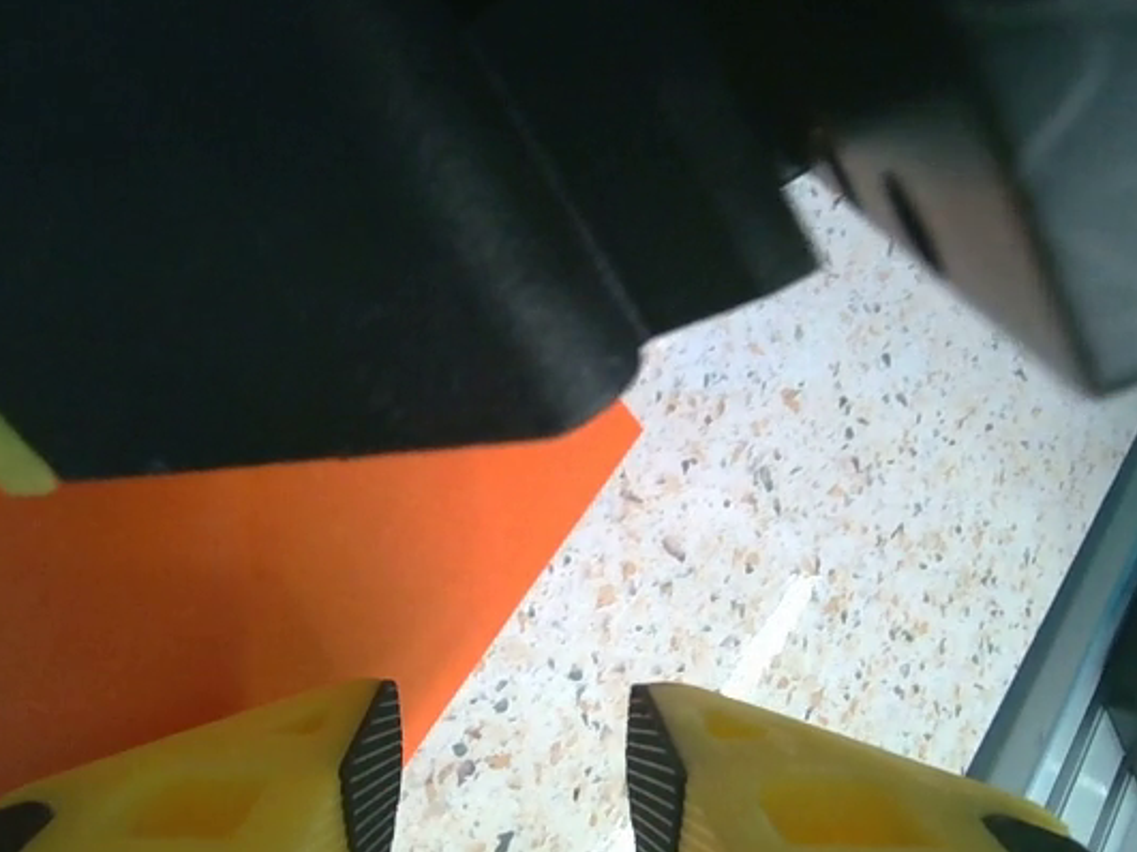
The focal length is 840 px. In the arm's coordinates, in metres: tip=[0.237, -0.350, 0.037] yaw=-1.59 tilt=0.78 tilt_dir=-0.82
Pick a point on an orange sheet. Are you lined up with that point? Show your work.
Orange sheet: at (5, 641)
Where the gripper would land if lowered straight down: (405, 669)
Gap right in the image ≈ -0.047 m
Gap up in the image ≈ 0.009 m
Image right, in the arm's axes = (cos(yaw), sin(yaw)) = (cos(-1.59), sin(-1.59)) = (-0.019, -1.000)
Image up, in the arm's axes = (-sin(yaw), cos(yaw)) = (1.000, -0.019)
Move = gap right × image right + gap up × image up = -0.047 × (-0.019, -1.000) + 0.009 × (1.000, -0.019) = (0.010, 0.047) m
Goal = tip + move = (0.237, -0.350) + (0.010, 0.047) = (0.247, -0.303) m
Distance to move = √(0.010² + 0.047²) = 0.048 m
Lined up (within 0.02 m)? 0.048 ≥ 0.02, so no
